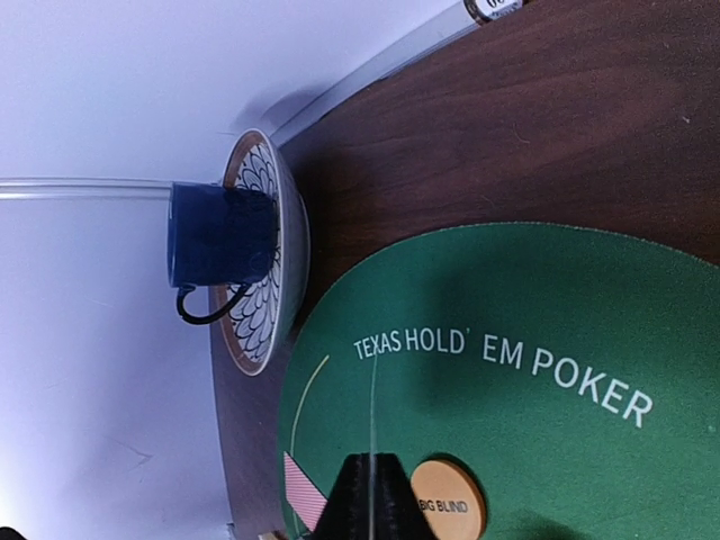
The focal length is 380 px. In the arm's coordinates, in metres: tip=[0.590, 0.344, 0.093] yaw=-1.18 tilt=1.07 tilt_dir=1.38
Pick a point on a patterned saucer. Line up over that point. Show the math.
Patterned saucer: at (255, 325)
Going straight down, the gripper lands at: (522, 417)
Error right in the picture ~ -0.270 m
Error up in the picture ~ 0.025 m
Picture right, in the arm's axes = (cos(yaw), sin(yaw)) = (cos(-1.18), sin(-1.18)) = (0.381, -0.925)
Picture up, in the arm's axes = (-sin(yaw), cos(yaw)) = (0.925, 0.381)
Move = error right * picture right + error up * picture up = -0.270 * (0.381, -0.925) + 0.025 * (0.925, 0.381) = (-0.080, 0.259) m
Target = tip + move = (0.590, 0.344) + (-0.080, 0.259) = (0.510, 0.603) m
Length of the move = sqrt((-0.080)**2 + 0.259**2) = 0.271 m
Lined up before moving (within 0.02 m)? 0.271 >= 0.02, so no
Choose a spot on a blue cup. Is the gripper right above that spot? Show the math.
Blue cup: at (221, 227)
Going straight down, the gripper lands at: (522, 417)
Error right in the picture ~ -0.210 m
Error up in the picture ~ 0.104 m
Picture right, in the arm's axes = (cos(yaw), sin(yaw)) = (cos(-1.18), sin(-1.18)) = (0.381, -0.925)
Picture up, in the arm's axes = (-sin(yaw), cos(yaw)) = (0.925, 0.381)
Move = error right * picture right + error up * picture up = -0.210 * (0.381, -0.925) + 0.104 * (0.925, 0.381) = (0.016, 0.234) m
Target = tip + move = (0.590, 0.344) + (0.016, 0.234) = (0.606, 0.578) m
Length of the move = sqrt(0.016**2 + 0.234**2) = 0.235 m
Lined up (within 0.02 m)? 0.235 >= 0.02, so no
